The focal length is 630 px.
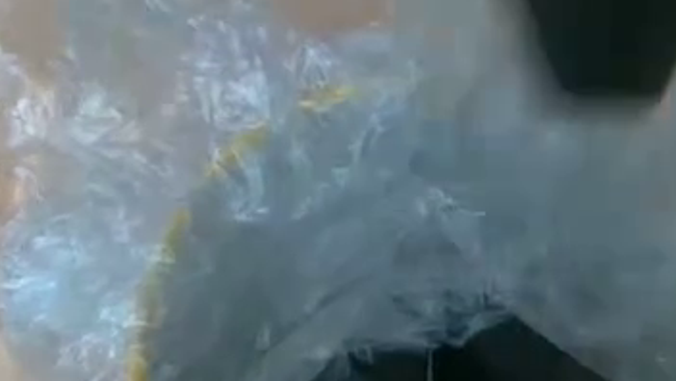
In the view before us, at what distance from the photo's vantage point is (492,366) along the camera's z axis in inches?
2.79

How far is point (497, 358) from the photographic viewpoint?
0.237ft

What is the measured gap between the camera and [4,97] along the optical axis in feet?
0.673

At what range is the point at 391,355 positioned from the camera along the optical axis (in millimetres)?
73

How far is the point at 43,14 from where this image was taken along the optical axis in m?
0.211
